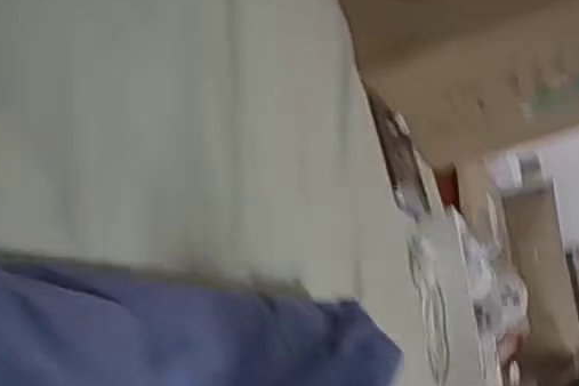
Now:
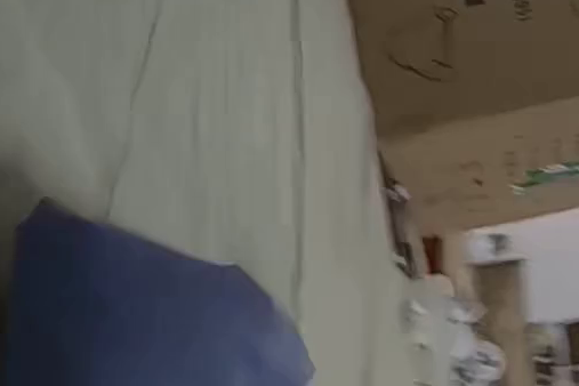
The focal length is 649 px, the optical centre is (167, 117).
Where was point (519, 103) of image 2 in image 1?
[508, 15]
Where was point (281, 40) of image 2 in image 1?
out of view
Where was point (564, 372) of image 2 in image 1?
out of view
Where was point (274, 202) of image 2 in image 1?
[198, 146]
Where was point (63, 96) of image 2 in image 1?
out of view
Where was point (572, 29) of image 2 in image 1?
out of view
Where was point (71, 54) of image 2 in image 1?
out of view
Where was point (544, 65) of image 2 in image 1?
out of view
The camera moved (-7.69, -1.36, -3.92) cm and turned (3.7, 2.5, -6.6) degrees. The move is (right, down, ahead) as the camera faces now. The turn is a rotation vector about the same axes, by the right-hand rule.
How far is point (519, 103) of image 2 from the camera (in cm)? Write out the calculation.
Match in image 1: (508, 15)
Lens distortion: too large to triangulate
Depth by eye ≈ 86.7 cm
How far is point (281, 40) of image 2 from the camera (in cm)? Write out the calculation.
Match in image 1: out of view, so can't triangulate
Depth by eye ≈ 56.3 cm
